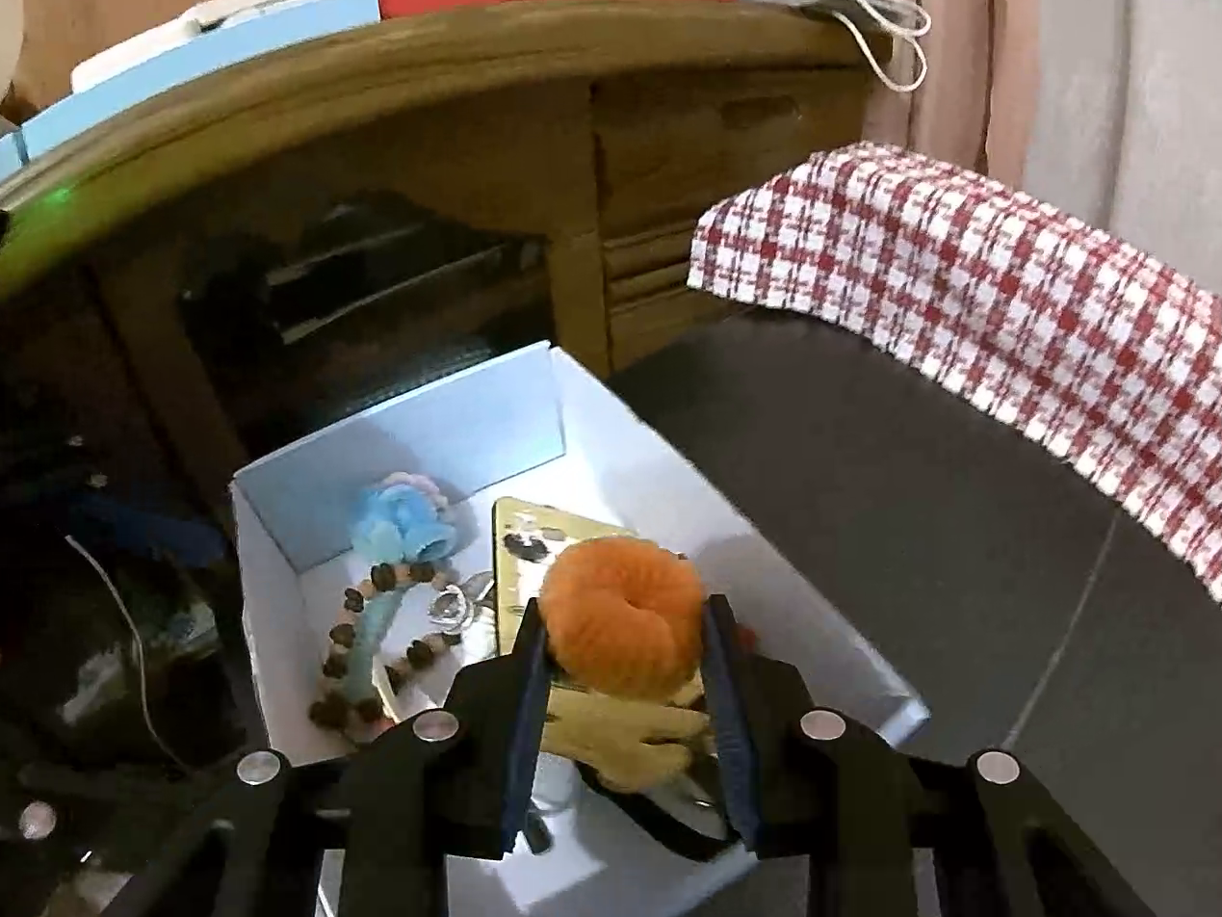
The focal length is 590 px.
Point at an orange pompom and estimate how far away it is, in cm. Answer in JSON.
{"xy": [621, 606], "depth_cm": 10.5}
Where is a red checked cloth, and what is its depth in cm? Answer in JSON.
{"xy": [1033, 314], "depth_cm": 28.2}
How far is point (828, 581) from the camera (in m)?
0.254
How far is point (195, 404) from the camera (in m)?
0.334
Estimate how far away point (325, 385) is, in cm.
42.1
